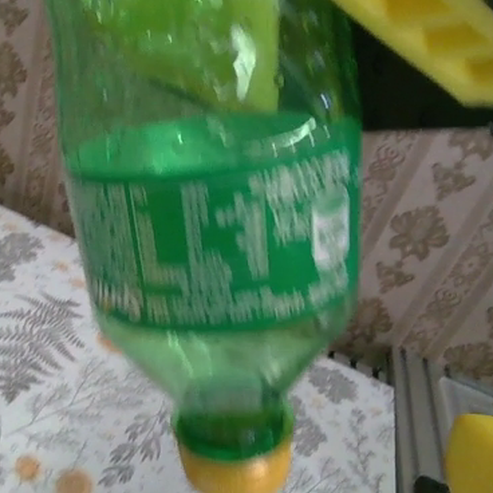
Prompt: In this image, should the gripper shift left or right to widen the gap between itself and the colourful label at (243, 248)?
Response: Left.

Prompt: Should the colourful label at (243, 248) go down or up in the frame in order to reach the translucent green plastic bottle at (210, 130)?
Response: Up.

